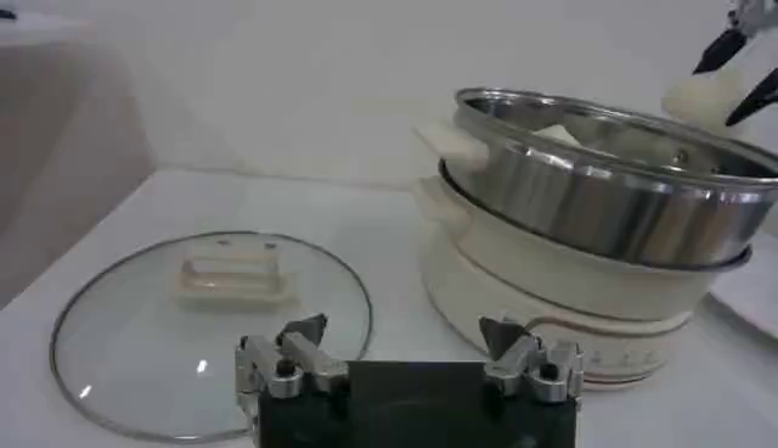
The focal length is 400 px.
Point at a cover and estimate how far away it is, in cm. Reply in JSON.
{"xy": [134, 352], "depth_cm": 34.4}
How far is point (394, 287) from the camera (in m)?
0.48
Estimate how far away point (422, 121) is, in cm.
66.3
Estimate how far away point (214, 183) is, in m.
0.65
